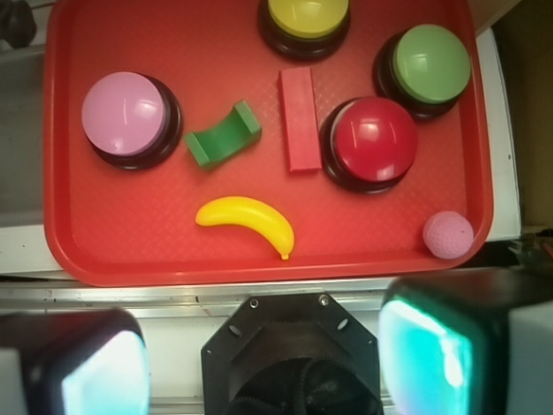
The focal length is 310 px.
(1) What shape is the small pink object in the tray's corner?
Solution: Round, like a ball
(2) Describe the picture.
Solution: A red tray seen from above holds four domed buttons in pink, yellow, green and red, along with a toy banana, a green curved block, a red block and a pink ball, with parts of a gripper at the bottom edge.
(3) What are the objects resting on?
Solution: A red plastic tray
(4) Say whether the banana at [245, 221] is located less than 6 inches from the camera that shot this. Answer yes or no.
Solution: no
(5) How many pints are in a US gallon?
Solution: There are 8 pints in a US gallon.
